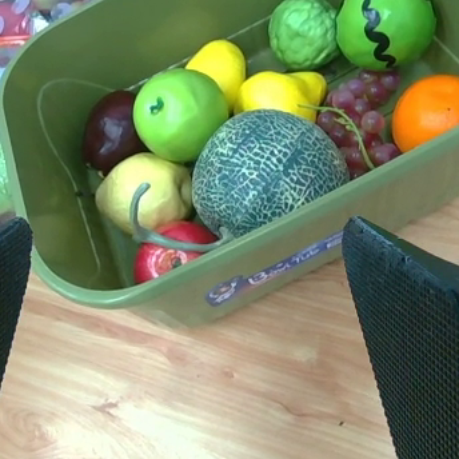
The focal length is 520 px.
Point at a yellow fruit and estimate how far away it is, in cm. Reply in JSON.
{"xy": [270, 91], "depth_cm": 44.7}
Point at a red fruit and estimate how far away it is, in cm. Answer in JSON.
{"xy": [154, 259], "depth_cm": 39.6}
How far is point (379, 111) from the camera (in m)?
0.46
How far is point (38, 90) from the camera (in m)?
0.47
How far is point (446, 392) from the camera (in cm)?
9.2
